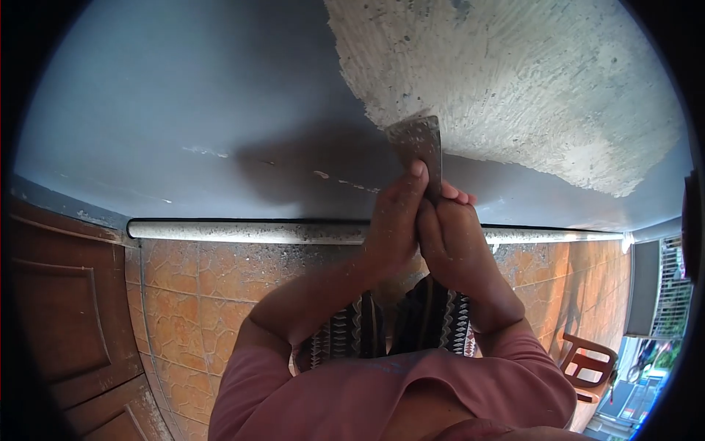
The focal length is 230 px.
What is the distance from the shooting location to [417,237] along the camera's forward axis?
8.26 inches

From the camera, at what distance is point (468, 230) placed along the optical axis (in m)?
0.182

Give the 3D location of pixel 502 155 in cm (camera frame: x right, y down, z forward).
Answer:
(19.2, -9.3, 23.7)

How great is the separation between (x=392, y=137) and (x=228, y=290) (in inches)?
25.60

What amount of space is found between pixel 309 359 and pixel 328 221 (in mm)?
395

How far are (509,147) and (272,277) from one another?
2.156ft

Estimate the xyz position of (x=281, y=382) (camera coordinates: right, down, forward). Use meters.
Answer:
(-0.076, 0.162, 0.185)

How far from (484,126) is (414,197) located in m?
0.108

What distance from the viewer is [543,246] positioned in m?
0.787

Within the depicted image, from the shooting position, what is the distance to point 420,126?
17.9 centimetres

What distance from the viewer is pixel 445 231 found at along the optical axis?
193 mm

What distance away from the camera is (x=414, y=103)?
0.541 ft

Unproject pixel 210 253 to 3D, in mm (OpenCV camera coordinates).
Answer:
(-462, 84, 614)

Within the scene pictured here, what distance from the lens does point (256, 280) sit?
0.627 meters

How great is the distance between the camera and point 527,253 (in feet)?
2.521

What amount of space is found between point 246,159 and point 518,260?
0.994 meters

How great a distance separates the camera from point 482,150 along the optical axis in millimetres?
231
